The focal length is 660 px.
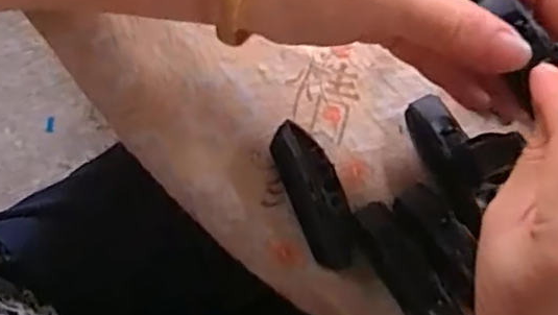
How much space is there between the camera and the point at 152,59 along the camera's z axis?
33.0 centimetres

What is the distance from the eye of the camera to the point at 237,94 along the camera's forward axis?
331mm

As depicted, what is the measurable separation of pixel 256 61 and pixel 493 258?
0.16 m

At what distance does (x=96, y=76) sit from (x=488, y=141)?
19.1cm

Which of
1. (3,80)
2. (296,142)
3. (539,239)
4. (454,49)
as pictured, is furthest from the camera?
(3,80)

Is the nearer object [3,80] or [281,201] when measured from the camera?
[281,201]

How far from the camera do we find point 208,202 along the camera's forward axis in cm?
32.4

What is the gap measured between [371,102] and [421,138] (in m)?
0.03

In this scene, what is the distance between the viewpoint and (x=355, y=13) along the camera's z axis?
239 millimetres

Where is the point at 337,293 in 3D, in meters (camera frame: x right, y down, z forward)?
(0.028, 0.065, 0.317)

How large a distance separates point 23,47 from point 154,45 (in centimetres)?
87.3

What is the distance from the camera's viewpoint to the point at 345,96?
0.33 m

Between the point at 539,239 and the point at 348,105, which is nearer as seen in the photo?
the point at 539,239

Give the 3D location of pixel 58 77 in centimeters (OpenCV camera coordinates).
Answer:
(-37.3, -13.5, 111.1)

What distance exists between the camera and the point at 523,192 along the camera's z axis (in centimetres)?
23.3

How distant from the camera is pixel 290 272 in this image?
12.61 inches

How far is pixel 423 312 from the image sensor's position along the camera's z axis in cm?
29.9

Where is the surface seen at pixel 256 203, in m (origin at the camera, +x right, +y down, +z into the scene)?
(-0.011, 0.023, 0.321)

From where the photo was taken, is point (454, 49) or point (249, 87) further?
point (249, 87)

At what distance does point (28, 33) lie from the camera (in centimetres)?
112.2

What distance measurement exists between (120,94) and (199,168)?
0.179ft

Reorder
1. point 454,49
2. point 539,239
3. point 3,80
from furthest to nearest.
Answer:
point 3,80 → point 454,49 → point 539,239
